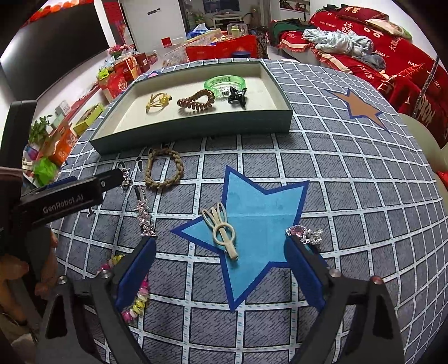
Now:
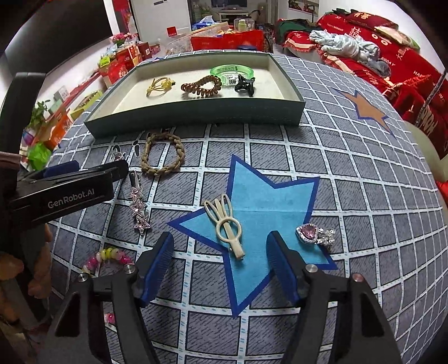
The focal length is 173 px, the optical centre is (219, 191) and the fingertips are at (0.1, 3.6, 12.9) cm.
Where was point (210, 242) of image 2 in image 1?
[208, 245]
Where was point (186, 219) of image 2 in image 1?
[186, 226]
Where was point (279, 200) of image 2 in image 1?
[270, 205]
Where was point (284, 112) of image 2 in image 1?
[273, 122]
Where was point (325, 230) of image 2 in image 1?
[313, 231]
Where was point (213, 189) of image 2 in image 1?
[210, 199]
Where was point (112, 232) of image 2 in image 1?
[122, 240]
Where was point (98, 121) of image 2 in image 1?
[102, 139]
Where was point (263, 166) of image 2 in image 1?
[254, 174]
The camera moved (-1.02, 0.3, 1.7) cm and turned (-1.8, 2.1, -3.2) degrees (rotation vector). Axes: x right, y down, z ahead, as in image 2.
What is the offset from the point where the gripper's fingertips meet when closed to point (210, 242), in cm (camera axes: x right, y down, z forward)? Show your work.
Same point in image 1: (208, 245)
Lens distortion: small
Without the rotation = (208, 245) rotated by (1.8, -2.1, 3.2) degrees = (199, 238)
Disparity in x = 199 - 210 = -11 px
Pixels from centre = 199 - 219 = -20 px
Depth = (focal length · move right - pixels from centre · move ahead) / disparity = (173 · (-1.02) - (-20) · 1.7) / (-11) = (-176.46 - (-34)) / (-11) = -142.46 / (-11) = 13.0 cm
Right of the camera = (x - centre x) · depth / focal length = (210 - 219) · 13.0 / 173 = -0.7 cm
Down from the camera = (y - centre y) · depth / focal length = (242 - 191) · 13.0 / 173 = 3.8 cm
Offset = (right, down, depth) - fingertips = (-0.7, 3.8, 13.0) - (0.1, 3.6, 12.9) = (-0.8, 0.2, 0.1) cm
If I closed now, would that point be between the fingertips? yes
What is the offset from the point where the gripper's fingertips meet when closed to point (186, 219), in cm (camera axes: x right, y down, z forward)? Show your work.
Same point in image 1: (186, 226)
Lens distortion: small
Without the rotation = (186, 226) rotated by (1.8, -2.1, 3.2) degrees = (178, 219)
Disparity in x = 178 - 186 = -8 px, too small to triangulate
Estimated depth ≈ 13.5 cm
Right of the camera = (x - centre x) · depth / focal length = (186 - 219) · 13.5 / 173 = -2.6 cm
Down from the camera = (y - centre y) · depth / focal length = (219 - 191) · 13.5 / 173 = 2.2 cm
Offset = (right, down, depth) - fingertips = (-2.6, 2.2, 13.5) - (0.1, 3.6, 12.9) = (-2.7, -1.4, 0.6) cm
If I closed now, would that point be between the fingertips? maybe
